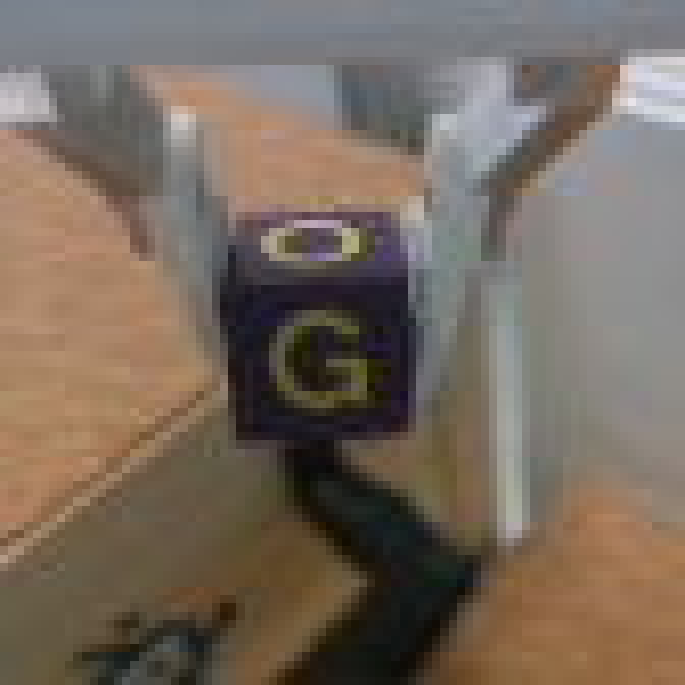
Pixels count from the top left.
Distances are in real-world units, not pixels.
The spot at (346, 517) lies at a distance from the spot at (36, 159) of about 23.0 cm.
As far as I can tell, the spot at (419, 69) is 84.8 cm from the camera.
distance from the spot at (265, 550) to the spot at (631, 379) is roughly 19.3 cm
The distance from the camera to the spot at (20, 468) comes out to 26.9 cm.
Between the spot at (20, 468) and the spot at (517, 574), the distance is 27.2 cm.
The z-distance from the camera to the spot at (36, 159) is 40.9 cm.
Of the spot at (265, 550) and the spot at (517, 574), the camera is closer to the spot at (265, 550).
